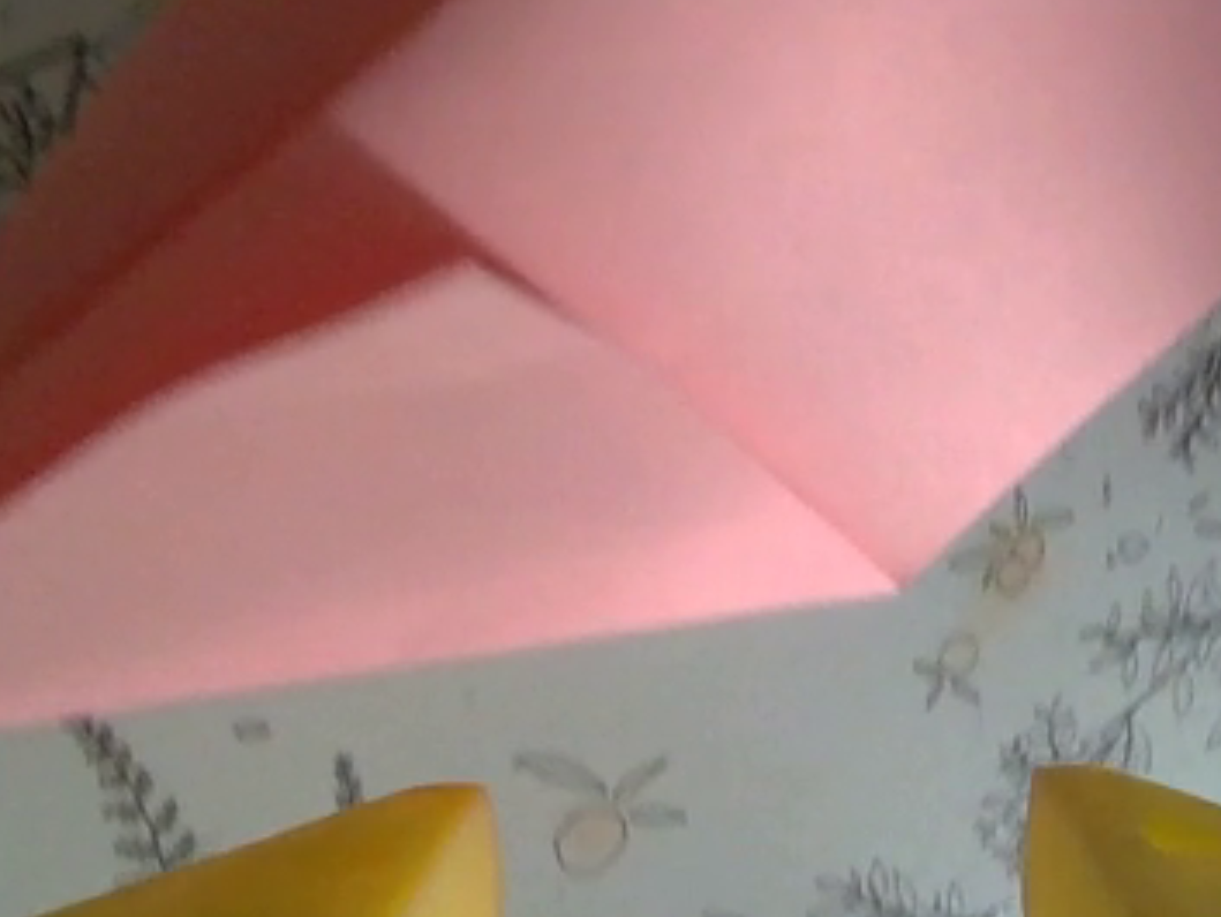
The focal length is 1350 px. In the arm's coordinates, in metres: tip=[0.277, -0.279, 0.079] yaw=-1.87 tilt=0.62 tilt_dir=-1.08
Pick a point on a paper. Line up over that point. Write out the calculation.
Paper: pixel (652, 171)
Going straight down, the gripper lands at: (514, 651)
Error right in the image ≈ 0.006 m
Error up in the image ≈ 0.050 m
Image right, in the arm's axes = (cos(yaw), sin(yaw)) = (cos(-1.87), sin(-1.87)) = (-0.295, -0.956)
Image up, in the arm's axes = (-sin(yaw), cos(yaw)) = (0.956, -0.295)
Move = error right * image right + error up * image up = 0.006 * (-0.295, -0.956) + 0.050 * (0.956, -0.295) = (0.046, -0.020) m
New position = tip + move = (0.277, -0.279) + (0.046, -0.020) = (0.323, -0.299) m
Distance to move = sqrt(0.046^2 + (-0.020)^2) = 0.050 m
Already lined up (within 0.02 m)? 0.050 >= 0.02, so no
